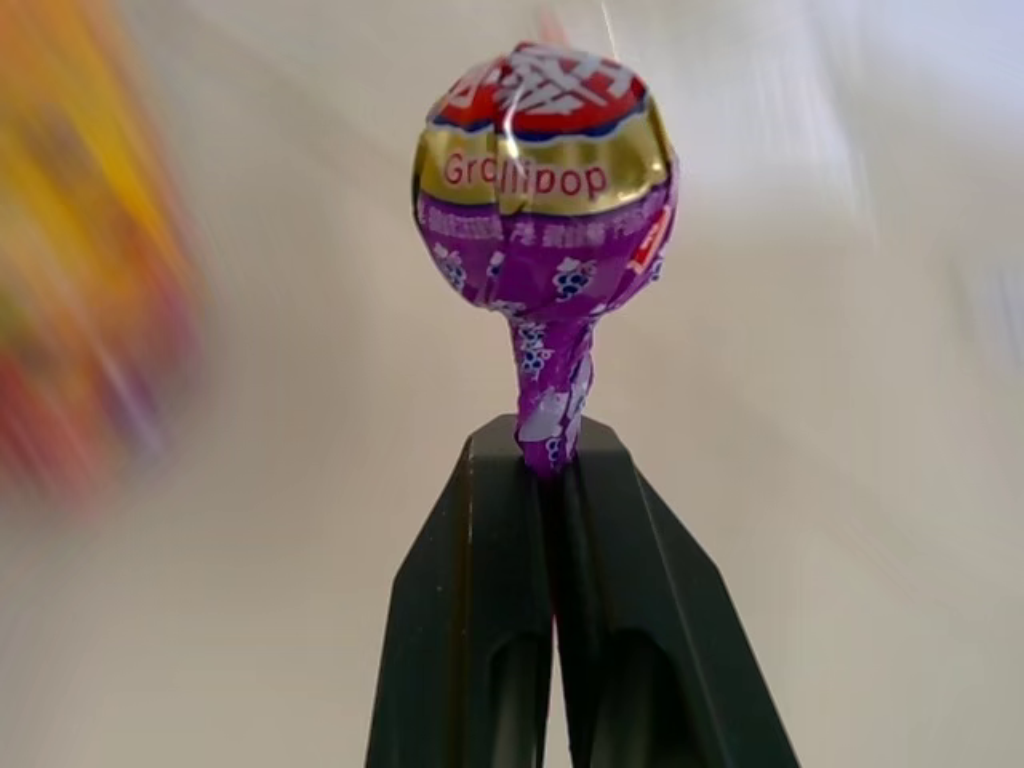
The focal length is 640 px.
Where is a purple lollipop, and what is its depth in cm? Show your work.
Location: (544, 191)
Edge pixels: (460, 294), (676, 193)
Apparent size = sqrt((676 - 460)^2 + (294 - 193)^2) = 238 px
Actual size: about 2.5 cm
Distance = focal length * actual size / apparent size = 640 * 2.5 / 238 = 6.7 cm
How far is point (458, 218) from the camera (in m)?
0.066
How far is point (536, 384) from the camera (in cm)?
7.1
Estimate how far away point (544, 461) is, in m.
0.075
